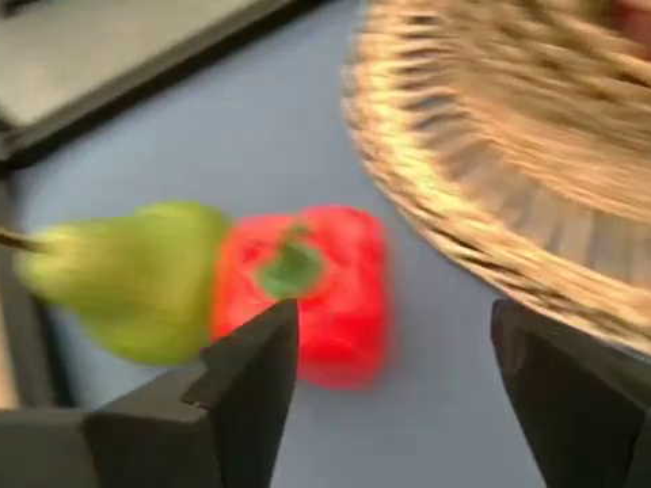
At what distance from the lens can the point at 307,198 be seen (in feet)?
0.87

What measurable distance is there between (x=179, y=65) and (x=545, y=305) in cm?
29.9

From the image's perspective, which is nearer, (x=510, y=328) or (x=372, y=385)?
(x=510, y=328)

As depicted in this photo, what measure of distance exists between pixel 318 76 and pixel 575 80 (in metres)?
0.18

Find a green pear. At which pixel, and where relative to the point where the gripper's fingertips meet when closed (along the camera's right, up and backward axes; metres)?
(134, 277), offset (-0.096, 0.006, -0.077)

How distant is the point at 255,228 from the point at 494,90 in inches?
7.02

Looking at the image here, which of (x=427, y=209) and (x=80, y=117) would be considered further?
(x=80, y=117)

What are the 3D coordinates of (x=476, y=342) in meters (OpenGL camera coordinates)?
(0.072, -0.047, -0.204)

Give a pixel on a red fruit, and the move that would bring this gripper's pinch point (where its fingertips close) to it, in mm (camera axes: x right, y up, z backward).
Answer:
(308, 288), offset (-23, 5, -44)

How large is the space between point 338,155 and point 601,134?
149 millimetres

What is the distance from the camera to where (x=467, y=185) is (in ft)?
0.78

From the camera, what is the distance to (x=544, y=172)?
230 mm

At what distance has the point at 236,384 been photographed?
0.07 metres

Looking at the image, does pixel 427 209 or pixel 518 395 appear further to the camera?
pixel 427 209

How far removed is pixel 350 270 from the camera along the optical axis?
0.501ft

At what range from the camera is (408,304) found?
0.22 m

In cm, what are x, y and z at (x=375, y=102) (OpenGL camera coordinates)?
(3.2, 9.1, -28.1)

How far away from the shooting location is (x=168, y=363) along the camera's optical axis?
19.8 cm

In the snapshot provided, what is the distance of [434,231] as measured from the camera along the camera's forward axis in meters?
0.23
